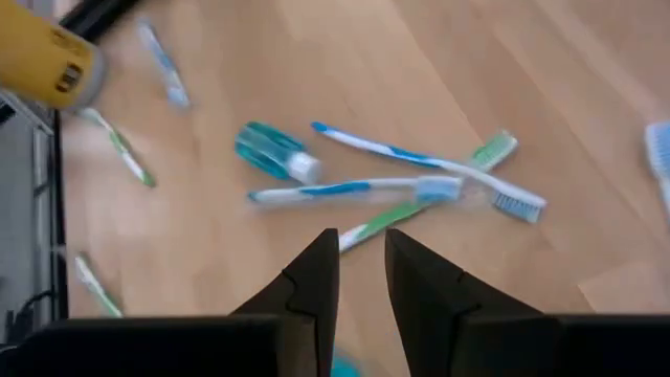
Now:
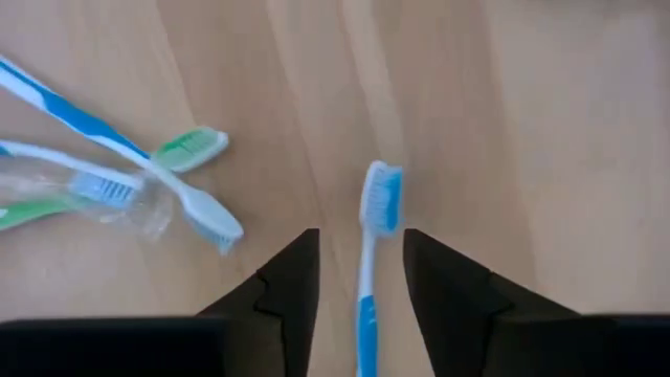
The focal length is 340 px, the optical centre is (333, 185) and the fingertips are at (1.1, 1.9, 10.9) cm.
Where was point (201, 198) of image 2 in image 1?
[507, 183]
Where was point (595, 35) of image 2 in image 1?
out of view
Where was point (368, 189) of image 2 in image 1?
[653, 143]
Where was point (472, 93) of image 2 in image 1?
out of view
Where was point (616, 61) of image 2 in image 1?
out of view
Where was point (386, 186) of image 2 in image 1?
[665, 135]
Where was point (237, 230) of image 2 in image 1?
[541, 201]
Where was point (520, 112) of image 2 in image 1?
out of view
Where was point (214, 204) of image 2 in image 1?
[517, 188]
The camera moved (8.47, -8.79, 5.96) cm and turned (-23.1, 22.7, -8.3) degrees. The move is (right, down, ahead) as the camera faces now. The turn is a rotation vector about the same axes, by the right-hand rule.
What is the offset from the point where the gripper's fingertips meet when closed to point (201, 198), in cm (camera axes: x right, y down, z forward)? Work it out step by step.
Same point in image 1: (507, 183)
Lens distortion: small
With the camera's turn undone = (507, 183) rotated by (23.1, -22.7, 8.3) degrees = (373, 61)
Shift in x = 373 − 201 = 172 px
Pixels from centre = 373 − 333 = 40 px
Depth = (focal length × move right − pixels from centre × move ahead) / shift = (340 × 8.47 − 40 × 5.96) / 172 = (2879.8 − 238.4) / 172 = 2641.4 / 172 = 15.4 cm
Right of the camera = (x − centre x) × depth / focal length = (201 − 333) × 15.4 / 340 = -6.0 cm
Down from the camera = (y − centre y) × depth / focal length = (198 − 185) × 15.4 / 340 = 0.6 cm
Offset = (right, down, depth) − fingertips = (-6.0, 0.6, 15.4) − (1.1, 1.9, 10.9) = (-7.1, -1.3, 4.5) cm
Between the fingers? no
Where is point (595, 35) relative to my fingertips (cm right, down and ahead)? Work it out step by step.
Same point in image 1: out of view, so can't triangulate
Depth by eye ≈ 14.5 cm
Right of the camera ≈ 11.3 cm
Down from the camera ≈ -6.5 cm
Offset = (right, down, depth) − fingertips = (11.3, -6.5, 14.5) − (1.1, 1.9, 10.9) = (10.2, -8.4, 3.6) cm
Between the fingers? no
